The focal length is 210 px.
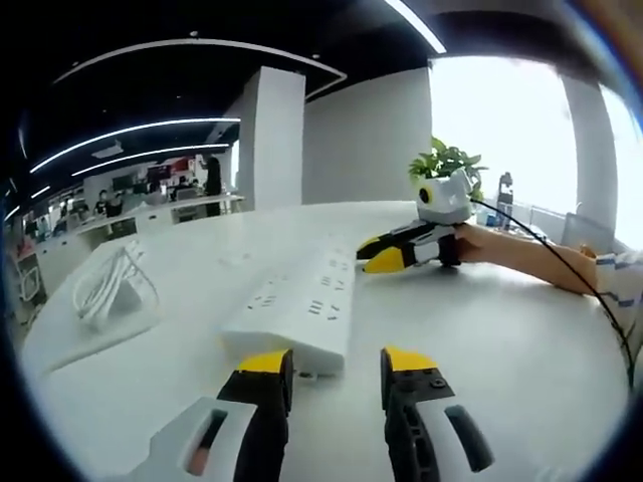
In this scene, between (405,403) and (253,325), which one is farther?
(253,325)

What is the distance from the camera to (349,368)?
0.133 metres

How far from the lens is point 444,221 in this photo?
0.848 ft

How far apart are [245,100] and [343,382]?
10.667ft

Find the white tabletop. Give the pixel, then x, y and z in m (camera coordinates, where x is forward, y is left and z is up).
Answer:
(502, 341), at (0.136, -0.159, -0.081)

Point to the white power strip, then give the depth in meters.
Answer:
(295, 306), 0.153 meters

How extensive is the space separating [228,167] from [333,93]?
3068 mm

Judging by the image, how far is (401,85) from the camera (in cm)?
200.6

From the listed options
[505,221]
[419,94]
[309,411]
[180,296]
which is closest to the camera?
[309,411]

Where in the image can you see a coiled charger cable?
(109,283)

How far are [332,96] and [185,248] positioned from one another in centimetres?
357.2

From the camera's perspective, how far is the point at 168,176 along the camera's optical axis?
128.67 inches

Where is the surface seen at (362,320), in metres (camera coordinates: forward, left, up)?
(0.187, -0.028, -0.061)

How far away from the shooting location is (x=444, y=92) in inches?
66.72

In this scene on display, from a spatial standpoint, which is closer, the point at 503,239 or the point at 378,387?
the point at 378,387

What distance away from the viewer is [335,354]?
0.121 m

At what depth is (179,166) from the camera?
11.536 feet

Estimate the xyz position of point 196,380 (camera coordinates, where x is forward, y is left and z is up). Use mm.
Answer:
(105, 93, -87)

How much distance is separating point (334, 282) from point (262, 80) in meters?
2.905

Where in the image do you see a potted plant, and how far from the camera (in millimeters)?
(444, 161), 773 millimeters

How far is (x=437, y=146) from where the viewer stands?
811 mm
